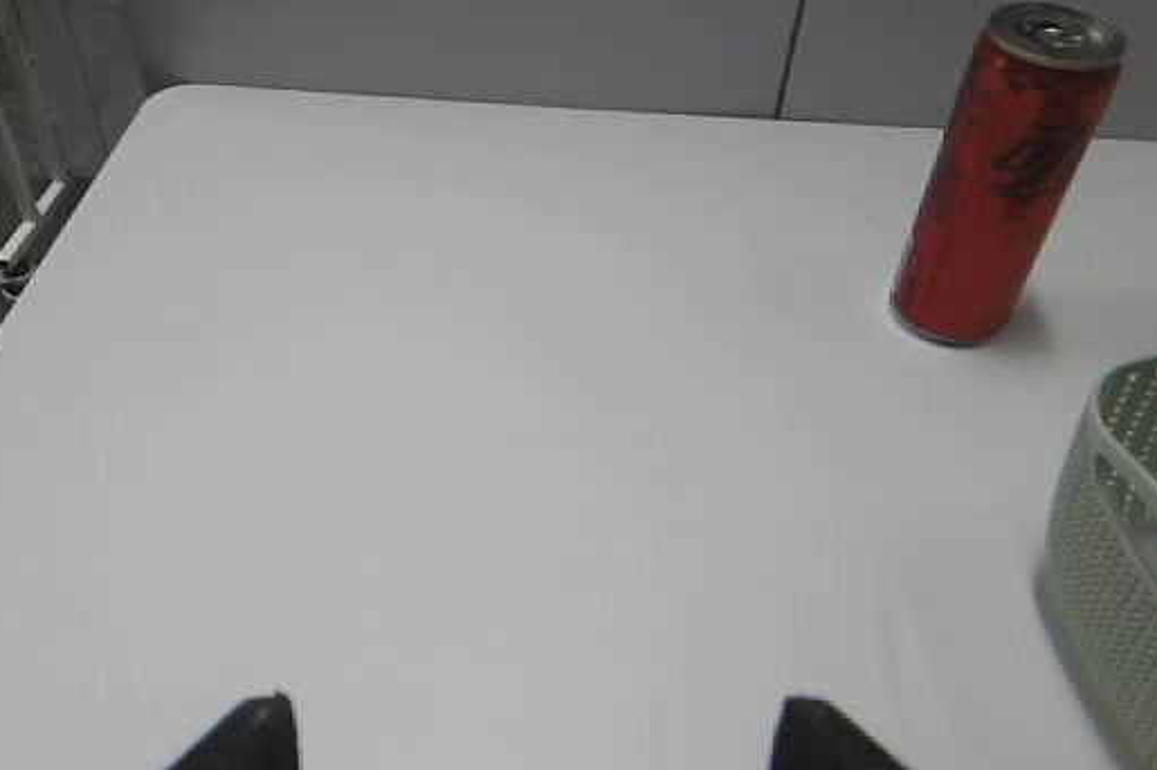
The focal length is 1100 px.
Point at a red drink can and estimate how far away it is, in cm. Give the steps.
Location: (1041, 72)
Opposite edges: (943, 146), (1060, 198)
Apparent size = √((1060 − 943)² + (198 − 146)²) = 128 px
Real size ≈ 5.3 cm
Depth = focal length × real size / apparent size = 1100 × 5.3 / 128 = 45.5 cm
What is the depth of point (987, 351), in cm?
53.3
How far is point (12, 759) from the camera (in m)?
0.382
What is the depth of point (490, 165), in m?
0.638
